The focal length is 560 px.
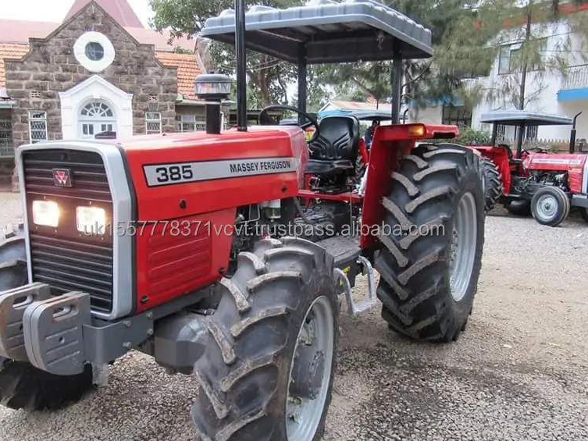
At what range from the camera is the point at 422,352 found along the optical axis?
3999 millimetres

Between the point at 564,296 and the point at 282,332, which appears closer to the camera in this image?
the point at 282,332

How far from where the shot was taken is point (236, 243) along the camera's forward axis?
9.75ft

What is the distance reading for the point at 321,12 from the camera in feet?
10.6

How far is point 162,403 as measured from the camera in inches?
124

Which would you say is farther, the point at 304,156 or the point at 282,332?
the point at 304,156

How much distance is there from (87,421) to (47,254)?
998 millimetres

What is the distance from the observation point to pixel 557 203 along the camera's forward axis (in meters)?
10.5

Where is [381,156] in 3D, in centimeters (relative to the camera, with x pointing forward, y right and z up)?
(393, 60, 44)

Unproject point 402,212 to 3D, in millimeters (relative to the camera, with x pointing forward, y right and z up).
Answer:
(3708, 708, 50)

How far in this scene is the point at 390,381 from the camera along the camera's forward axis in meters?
3.52

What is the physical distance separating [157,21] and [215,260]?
18.1m

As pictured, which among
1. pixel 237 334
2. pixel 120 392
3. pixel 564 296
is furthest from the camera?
pixel 564 296

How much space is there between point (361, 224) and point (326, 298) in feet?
4.47

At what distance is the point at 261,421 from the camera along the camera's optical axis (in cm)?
208

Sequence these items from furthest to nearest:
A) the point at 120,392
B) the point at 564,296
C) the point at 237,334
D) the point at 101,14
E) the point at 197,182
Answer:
the point at 101,14
the point at 564,296
the point at 120,392
the point at 197,182
the point at 237,334

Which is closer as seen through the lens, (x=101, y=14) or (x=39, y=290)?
(x=39, y=290)

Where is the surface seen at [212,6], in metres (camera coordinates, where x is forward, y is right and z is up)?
(18.31, -2.69, 6.99)

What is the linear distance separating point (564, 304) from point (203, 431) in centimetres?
438

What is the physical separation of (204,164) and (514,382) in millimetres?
2437

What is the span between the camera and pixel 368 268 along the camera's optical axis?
3.76 metres

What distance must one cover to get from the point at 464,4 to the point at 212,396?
1528cm

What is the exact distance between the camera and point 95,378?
273 cm
